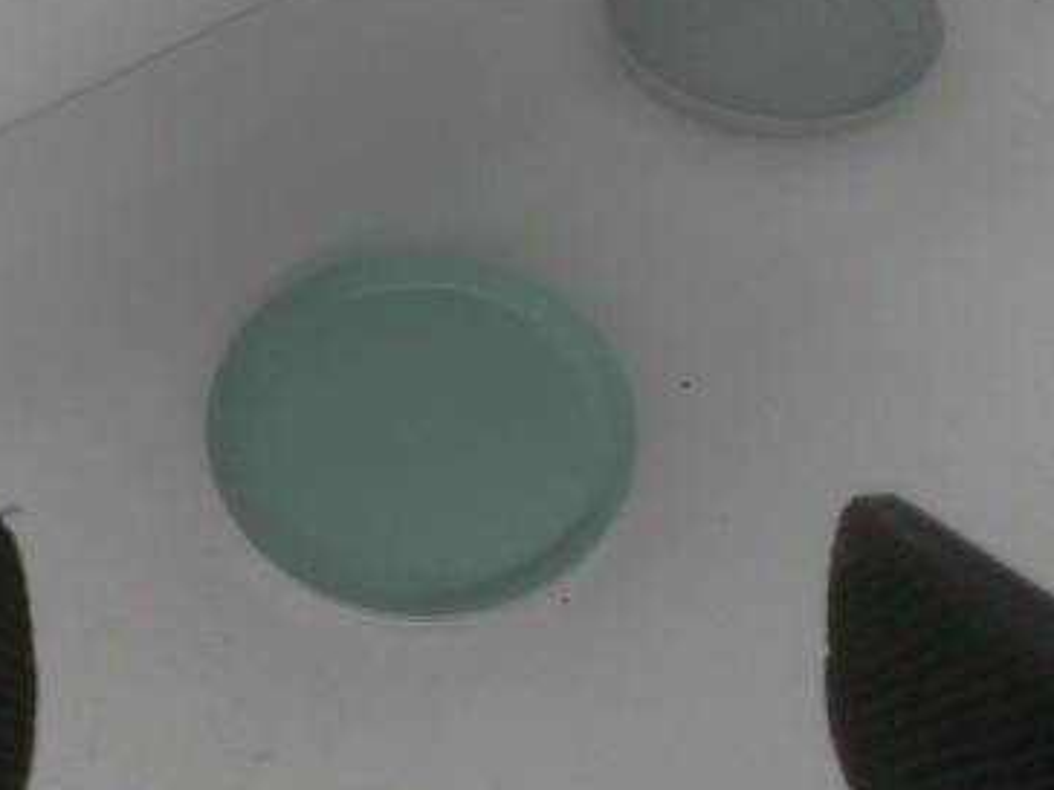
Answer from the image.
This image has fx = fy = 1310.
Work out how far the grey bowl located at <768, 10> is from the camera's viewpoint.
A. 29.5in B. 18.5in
A
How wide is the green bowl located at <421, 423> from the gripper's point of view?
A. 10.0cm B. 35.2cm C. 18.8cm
C
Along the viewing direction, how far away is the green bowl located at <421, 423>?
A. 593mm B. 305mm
A
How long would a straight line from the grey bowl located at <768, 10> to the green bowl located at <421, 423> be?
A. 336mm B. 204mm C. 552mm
A
